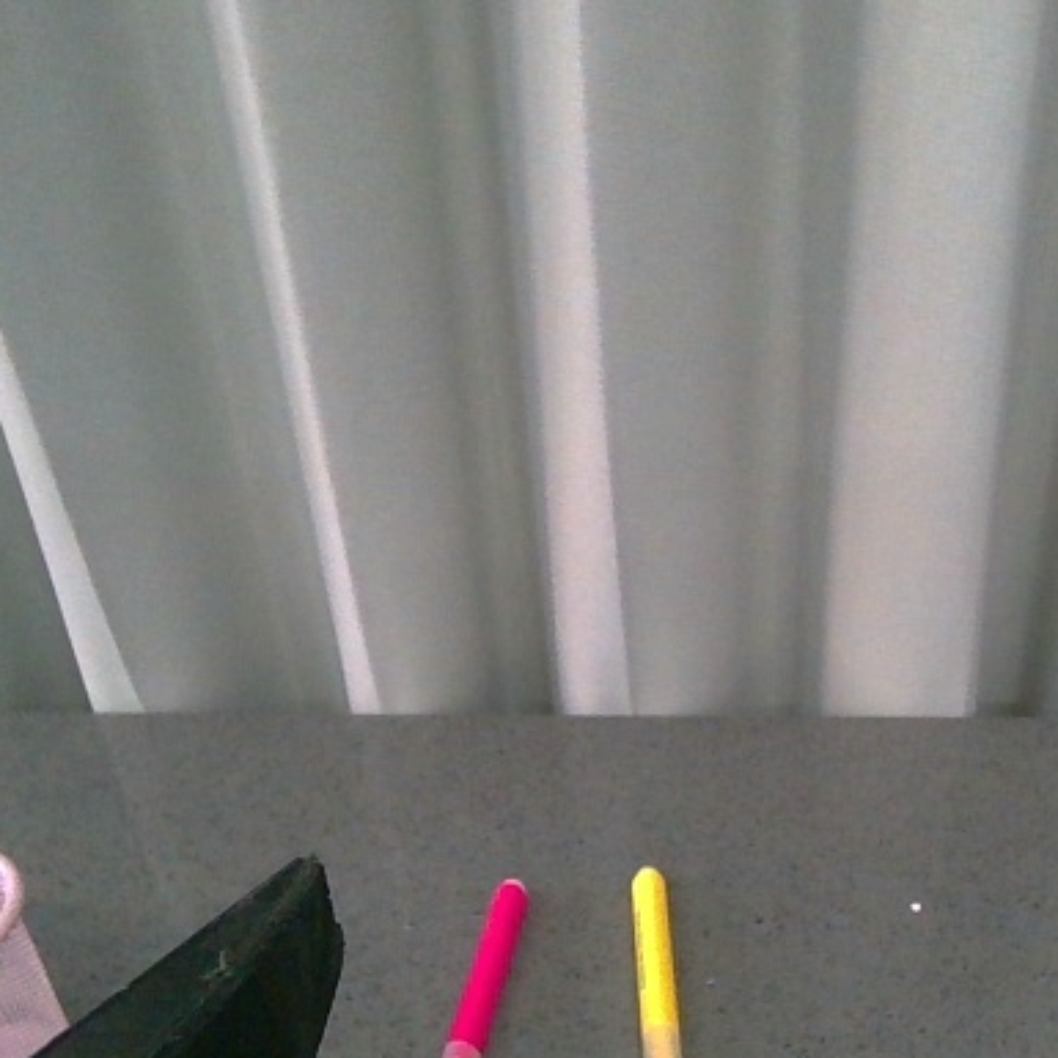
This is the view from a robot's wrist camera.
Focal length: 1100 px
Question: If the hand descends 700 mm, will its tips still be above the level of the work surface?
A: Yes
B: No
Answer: B: No

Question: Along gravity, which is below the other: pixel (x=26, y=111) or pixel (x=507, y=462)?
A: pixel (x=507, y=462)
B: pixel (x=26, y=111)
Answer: A: pixel (x=507, y=462)

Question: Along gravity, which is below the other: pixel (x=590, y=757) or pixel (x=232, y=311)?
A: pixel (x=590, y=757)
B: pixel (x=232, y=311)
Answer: A: pixel (x=590, y=757)

